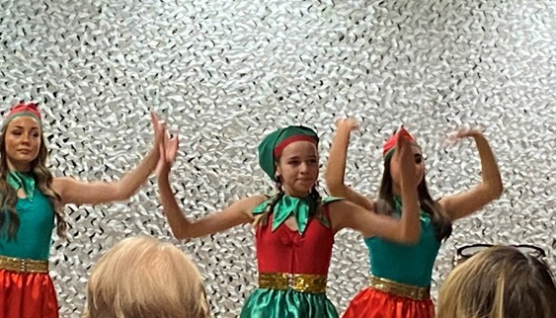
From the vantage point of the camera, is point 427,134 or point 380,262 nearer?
point 380,262

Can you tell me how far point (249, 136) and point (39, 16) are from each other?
1122 mm

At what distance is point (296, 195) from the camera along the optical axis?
5.85 m

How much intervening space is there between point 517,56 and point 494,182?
1288 mm

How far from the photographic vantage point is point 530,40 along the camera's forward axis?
7.51 meters

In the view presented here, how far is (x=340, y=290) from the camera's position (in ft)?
23.4

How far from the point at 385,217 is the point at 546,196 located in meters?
1.77

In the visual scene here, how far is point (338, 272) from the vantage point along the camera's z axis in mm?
7110

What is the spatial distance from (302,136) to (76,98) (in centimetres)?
131

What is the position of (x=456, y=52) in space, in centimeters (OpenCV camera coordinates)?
(87, -52, 738)

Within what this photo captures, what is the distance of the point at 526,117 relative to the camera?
749cm

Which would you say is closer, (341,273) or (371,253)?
(371,253)

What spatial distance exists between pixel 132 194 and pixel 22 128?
540 mm

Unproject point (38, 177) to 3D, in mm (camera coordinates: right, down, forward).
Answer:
(-940, 71, 5848)

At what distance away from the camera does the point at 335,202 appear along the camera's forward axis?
582cm

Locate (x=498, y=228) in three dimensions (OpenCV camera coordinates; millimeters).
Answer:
(1088, 344, 7450)

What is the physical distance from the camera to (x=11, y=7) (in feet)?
21.8

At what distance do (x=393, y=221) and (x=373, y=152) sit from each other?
1291 mm

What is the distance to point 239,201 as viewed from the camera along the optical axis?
601 cm

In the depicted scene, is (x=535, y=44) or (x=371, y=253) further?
(x=535, y=44)

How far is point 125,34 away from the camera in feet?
22.4
